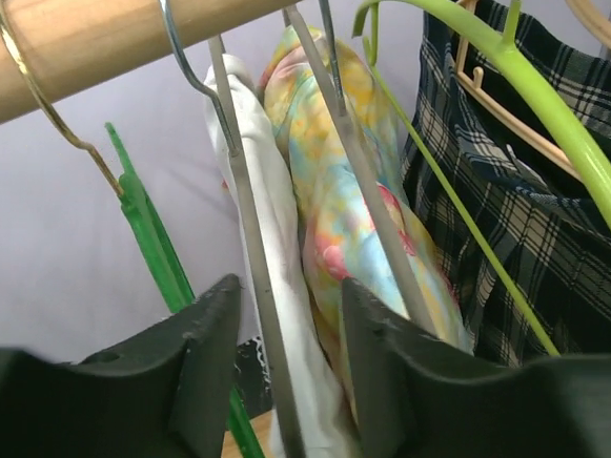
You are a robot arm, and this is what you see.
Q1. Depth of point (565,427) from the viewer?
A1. approx. 3.1 centimeters

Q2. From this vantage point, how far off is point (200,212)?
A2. approx. 50.4 centimeters

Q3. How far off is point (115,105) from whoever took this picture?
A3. approx. 39.2 centimeters

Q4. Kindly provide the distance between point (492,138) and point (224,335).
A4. approx. 27.3 centimeters

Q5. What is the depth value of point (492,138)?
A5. approx. 29.7 centimeters

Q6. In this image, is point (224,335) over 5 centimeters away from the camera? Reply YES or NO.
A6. YES

